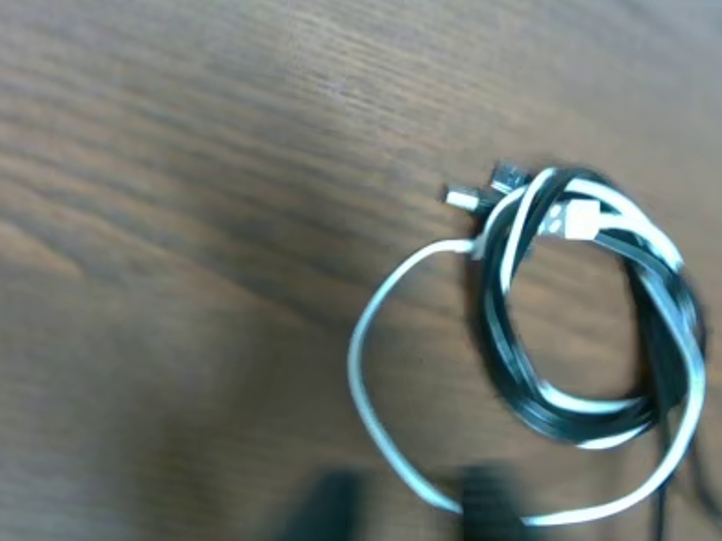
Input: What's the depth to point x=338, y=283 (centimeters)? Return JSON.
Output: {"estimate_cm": 21.9}
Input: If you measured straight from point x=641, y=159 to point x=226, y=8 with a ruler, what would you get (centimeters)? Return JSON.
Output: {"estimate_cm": 20.6}
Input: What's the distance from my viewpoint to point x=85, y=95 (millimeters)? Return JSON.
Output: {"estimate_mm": 225}
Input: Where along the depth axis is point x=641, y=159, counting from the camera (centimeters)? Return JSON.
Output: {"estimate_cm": 29.0}
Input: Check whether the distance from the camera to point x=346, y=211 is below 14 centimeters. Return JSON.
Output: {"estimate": false}
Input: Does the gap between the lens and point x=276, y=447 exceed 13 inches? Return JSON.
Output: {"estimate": false}
